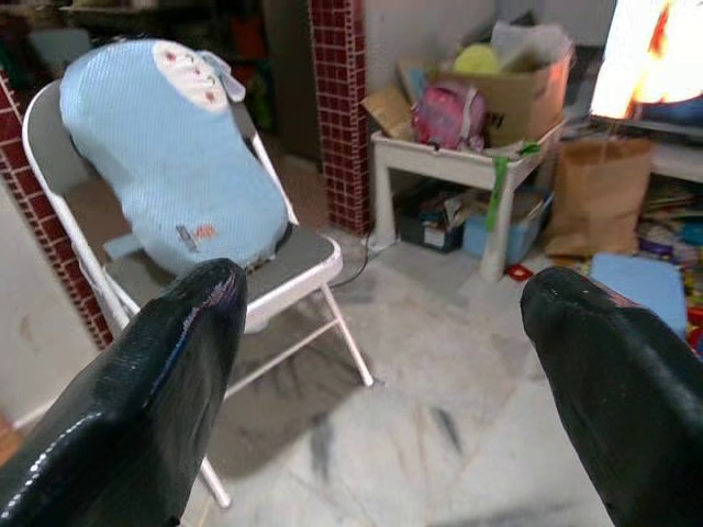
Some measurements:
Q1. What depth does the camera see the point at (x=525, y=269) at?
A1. About 57.6 in.

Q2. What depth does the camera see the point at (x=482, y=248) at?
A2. About 59.4 in.

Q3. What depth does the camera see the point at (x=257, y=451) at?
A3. About 39.5 in.

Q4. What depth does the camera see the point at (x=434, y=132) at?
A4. About 52.8 in.

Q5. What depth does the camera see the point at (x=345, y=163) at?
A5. About 61.7 in.

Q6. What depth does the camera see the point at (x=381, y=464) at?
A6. About 37.7 in.

